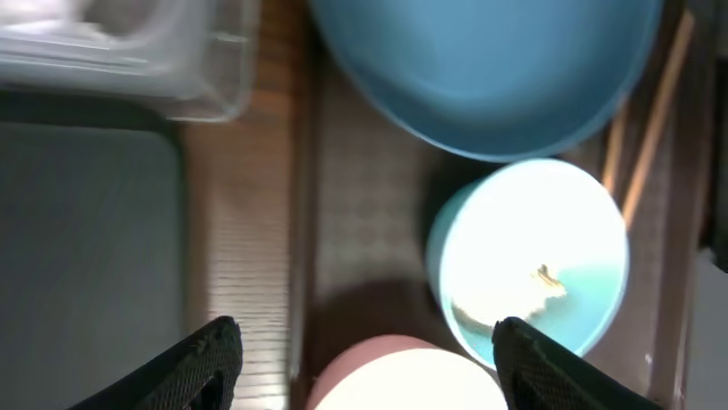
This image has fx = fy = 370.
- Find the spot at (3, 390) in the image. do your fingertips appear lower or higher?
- The fingertips are higher in the image.
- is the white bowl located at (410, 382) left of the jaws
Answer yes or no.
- No.
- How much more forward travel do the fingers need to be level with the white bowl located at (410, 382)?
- Still 2.3 inches.
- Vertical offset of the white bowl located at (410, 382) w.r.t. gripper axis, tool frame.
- 3.6 inches down relative to the gripper axis.
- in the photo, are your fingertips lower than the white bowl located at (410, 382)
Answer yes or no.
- No.
